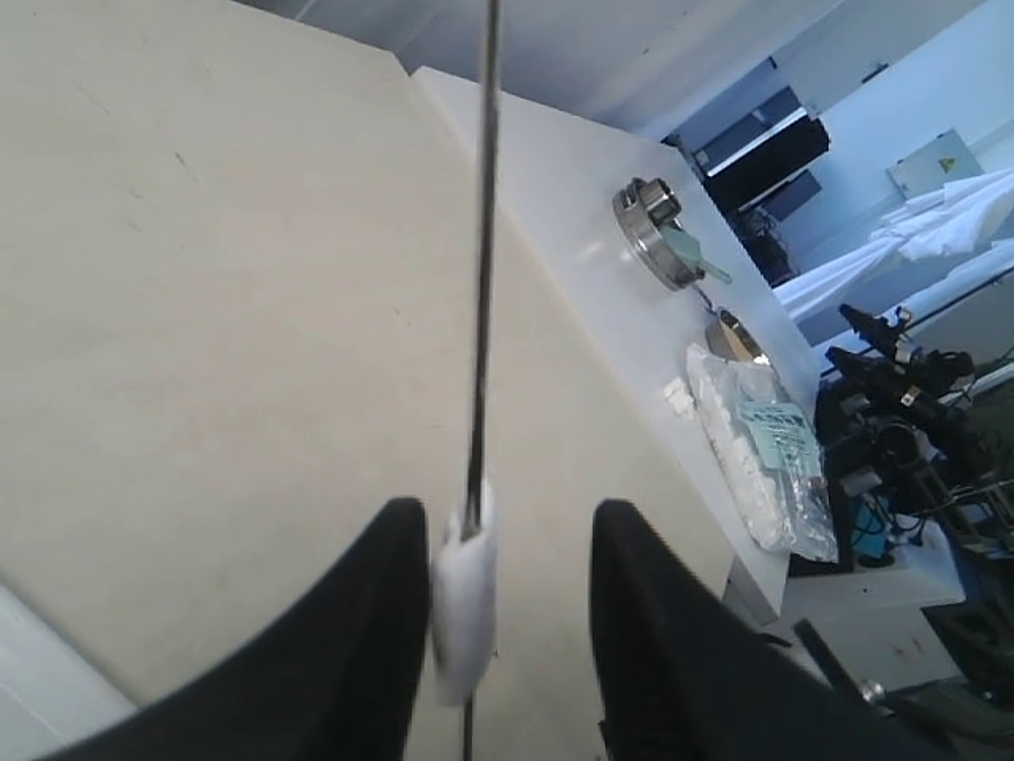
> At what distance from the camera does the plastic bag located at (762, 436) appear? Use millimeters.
Estimated at 990 millimeters.
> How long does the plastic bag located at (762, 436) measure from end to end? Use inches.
It's about 10.7 inches long.
